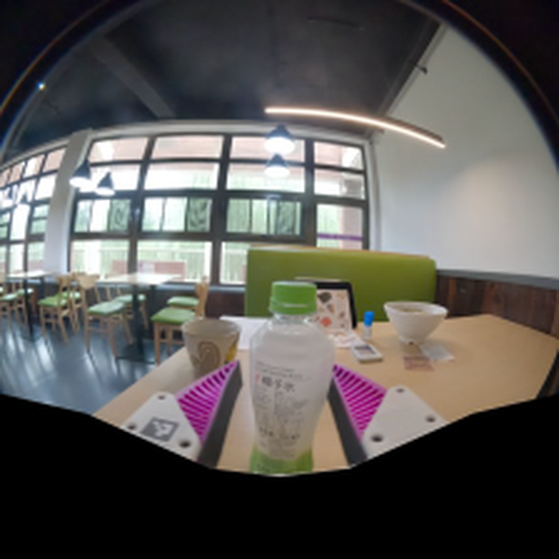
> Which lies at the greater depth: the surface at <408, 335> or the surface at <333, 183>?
the surface at <333, 183>
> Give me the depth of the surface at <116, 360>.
1.60 m
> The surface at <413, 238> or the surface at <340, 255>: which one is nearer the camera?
the surface at <340, 255>
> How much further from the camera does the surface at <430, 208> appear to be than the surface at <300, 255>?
0.33 m
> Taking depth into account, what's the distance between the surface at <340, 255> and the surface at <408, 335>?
0.84 m
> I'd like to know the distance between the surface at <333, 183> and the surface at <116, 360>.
3.77 m
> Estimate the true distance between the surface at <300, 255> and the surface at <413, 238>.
1.52 m
